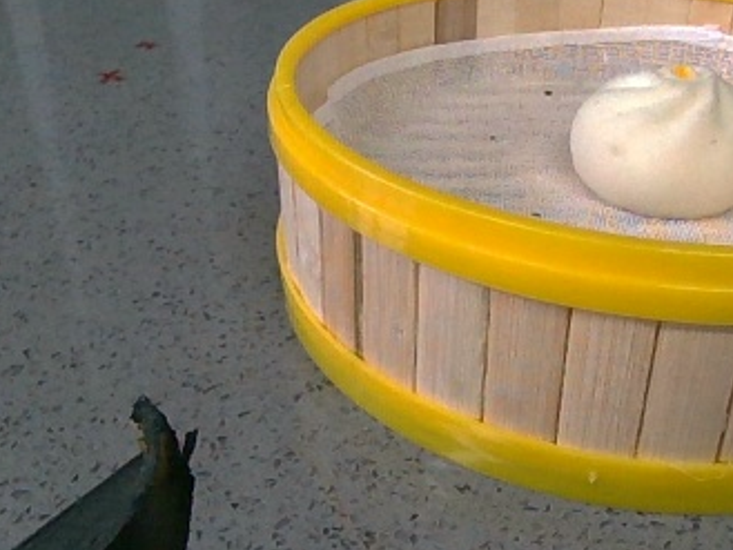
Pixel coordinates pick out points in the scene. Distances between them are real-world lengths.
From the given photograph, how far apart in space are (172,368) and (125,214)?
91 mm

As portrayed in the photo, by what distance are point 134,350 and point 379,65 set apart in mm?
135

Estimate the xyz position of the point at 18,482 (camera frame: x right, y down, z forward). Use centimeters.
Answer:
(-7.7, 4.7, 20.9)

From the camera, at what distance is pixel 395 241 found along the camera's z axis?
191mm

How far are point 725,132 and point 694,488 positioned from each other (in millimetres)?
108

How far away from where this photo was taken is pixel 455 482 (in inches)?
8.09

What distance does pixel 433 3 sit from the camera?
329mm

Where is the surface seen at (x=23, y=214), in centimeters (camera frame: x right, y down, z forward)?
(-11.5, -2.0, 31.7)

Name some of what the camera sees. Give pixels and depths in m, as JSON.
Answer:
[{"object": "basket", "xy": [653, 361], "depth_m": 0.174}]

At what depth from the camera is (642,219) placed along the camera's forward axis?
25.4cm

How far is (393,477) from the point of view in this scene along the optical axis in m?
0.208

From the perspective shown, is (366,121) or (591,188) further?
(366,121)

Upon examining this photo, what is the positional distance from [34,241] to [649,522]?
0.698 ft

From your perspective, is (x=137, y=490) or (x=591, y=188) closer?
(x=137, y=490)

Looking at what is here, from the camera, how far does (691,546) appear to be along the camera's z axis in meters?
0.187

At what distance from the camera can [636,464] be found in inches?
7.37

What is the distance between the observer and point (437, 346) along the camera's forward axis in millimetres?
196

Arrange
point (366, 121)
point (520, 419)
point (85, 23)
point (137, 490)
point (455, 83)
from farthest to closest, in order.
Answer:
point (85, 23)
point (455, 83)
point (366, 121)
point (520, 419)
point (137, 490)
